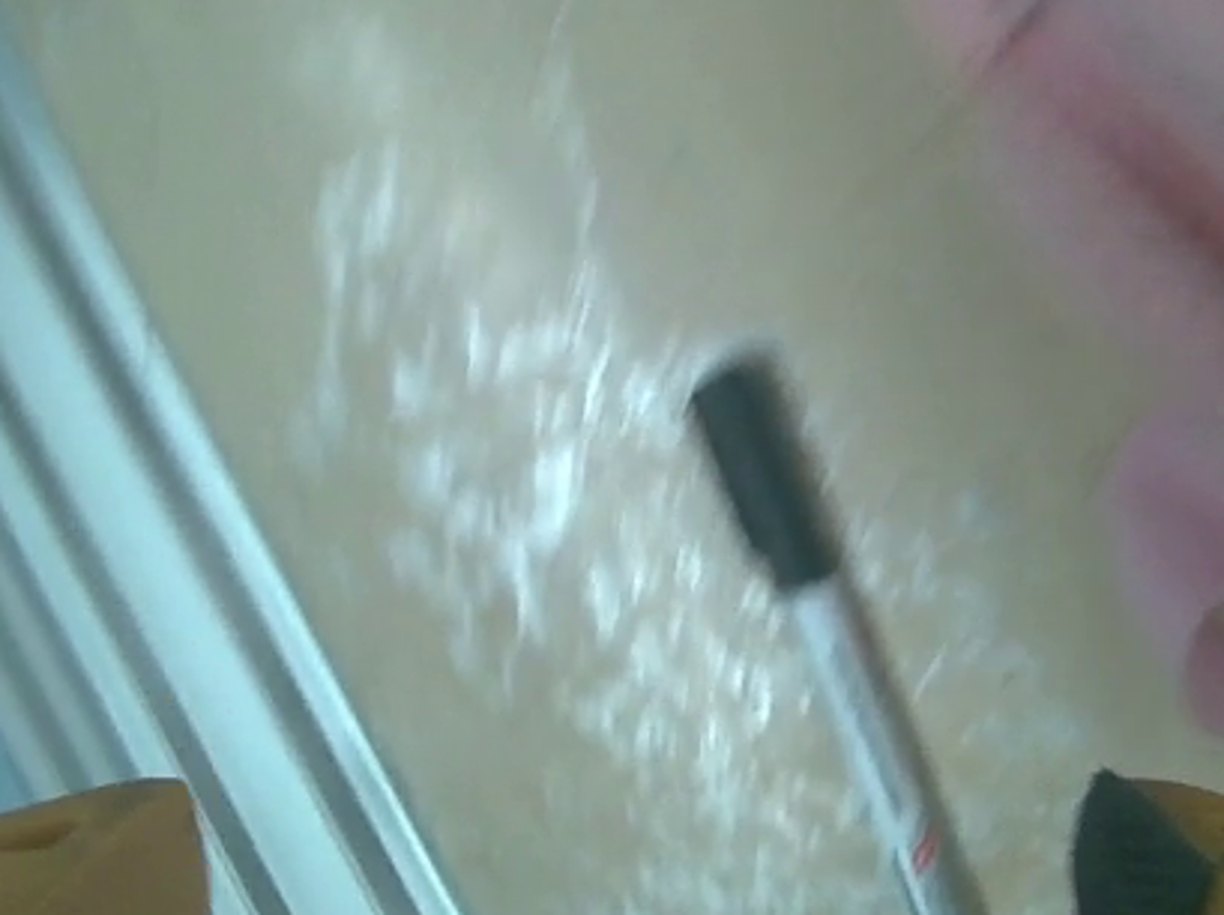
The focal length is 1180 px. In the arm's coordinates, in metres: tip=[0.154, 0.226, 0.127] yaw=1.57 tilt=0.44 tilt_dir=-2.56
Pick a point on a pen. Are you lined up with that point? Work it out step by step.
Pen: pixel (740, 408)
Going straight down, the gripper lands at: (815, 543)
Error right in the image ≈ -0.014 m
Error up in the image ≈ 0.022 m
Image right, in the arm's axes = (cos(yaw), sin(yaw)) = (cos(1.57), sin(1.57)) = (0.001, 1.000)
Image up, in the arm's axes = (-sin(yaw), cos(yaw)) = (-1.000, 0.001)
Move = error right × image right + error up × image up = -0.014 × (0.001, 1.000) + 0.022 × (-1.000, 0.001) = (-0.022, -0.014) m
Goal = tip + move = (0.154, 0.226) + (-0.022, -0.014) = (0.132, 0.212) m
Distance to move = √((-0.022)² + (-0.014)²) = 0.026 m
Lined up (within 0.02 m)? 0.026 ≥ 0.02, so no
